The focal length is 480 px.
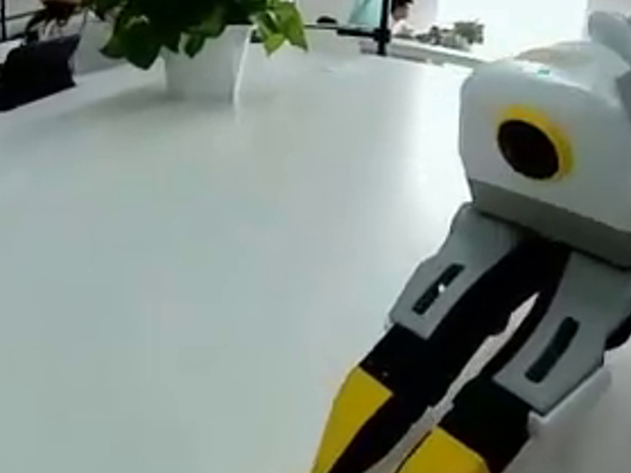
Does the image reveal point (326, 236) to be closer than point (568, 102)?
No

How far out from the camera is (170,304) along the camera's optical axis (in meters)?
0.251

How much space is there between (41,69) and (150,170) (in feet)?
2.059

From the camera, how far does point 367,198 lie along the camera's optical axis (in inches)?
16.03

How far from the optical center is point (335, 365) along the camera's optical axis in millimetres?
217

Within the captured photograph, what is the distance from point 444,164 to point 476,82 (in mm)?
395

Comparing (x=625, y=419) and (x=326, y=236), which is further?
(x=326, y=236)

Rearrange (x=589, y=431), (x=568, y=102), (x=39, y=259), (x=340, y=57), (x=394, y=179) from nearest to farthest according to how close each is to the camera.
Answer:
(x=568, y=102) → (x=589, y=431) → (x=39, y=259) → (x=394, y=179) → (x=340, y=57)

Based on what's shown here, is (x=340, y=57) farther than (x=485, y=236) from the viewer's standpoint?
Yes

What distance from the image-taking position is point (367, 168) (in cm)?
48.0

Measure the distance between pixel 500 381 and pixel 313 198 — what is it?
27.5 centimetres

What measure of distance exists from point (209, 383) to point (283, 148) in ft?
1.180

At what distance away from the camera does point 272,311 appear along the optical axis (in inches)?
9.88

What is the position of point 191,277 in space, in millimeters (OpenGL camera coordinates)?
(-74, -23, -277)

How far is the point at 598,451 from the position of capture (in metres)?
0.175

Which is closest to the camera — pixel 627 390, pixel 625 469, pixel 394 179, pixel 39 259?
pixel 625 469

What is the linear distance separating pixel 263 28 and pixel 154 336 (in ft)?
2.064

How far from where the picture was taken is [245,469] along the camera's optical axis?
161 mm

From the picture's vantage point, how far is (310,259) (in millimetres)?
304

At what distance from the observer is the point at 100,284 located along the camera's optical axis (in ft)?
0.873

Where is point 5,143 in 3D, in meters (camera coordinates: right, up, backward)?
(-0.428, 0.149, -0.562)

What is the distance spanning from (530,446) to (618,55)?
0.523ft

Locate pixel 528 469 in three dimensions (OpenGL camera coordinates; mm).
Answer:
(89, -93, -166)
